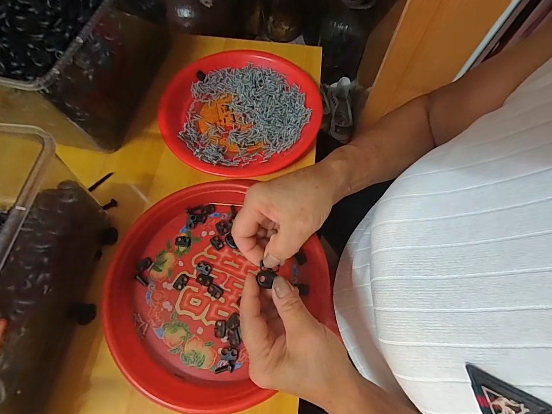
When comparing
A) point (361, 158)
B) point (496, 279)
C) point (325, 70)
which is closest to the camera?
point (496, 279)

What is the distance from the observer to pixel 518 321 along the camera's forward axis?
15.0 centimetres

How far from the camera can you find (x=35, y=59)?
31.7 cm

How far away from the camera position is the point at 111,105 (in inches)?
17.00

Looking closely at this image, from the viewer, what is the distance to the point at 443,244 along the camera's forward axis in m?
0.194

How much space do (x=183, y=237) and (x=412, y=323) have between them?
26.0 cm

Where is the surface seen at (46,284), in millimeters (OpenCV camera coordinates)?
(-217, 73, 261)

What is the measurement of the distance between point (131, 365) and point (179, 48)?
1.613 feet

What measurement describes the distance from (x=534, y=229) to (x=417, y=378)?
0.120 m

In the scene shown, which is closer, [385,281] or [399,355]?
[399,355]

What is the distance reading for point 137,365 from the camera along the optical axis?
27.8 cm

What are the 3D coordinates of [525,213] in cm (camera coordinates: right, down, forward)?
(14.2, 0.4, 15.8)

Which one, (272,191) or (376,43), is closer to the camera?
(272,191)

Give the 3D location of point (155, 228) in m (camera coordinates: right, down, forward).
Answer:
(-0.151, 0.027, 0.345)

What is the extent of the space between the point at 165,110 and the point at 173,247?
0.664 ft

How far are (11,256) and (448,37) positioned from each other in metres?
0.815

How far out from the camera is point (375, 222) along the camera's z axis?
0.821 feet

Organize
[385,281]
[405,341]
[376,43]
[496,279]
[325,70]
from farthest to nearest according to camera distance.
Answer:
1. [325,70]
2. [376,43]
3. [385,281]
4. [405,341]
5. [496,279]

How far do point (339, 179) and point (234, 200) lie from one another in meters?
0.161

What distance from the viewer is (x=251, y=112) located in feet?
1.365

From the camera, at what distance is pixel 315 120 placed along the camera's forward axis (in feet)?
1.312

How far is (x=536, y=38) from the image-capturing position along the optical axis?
0.672 feet
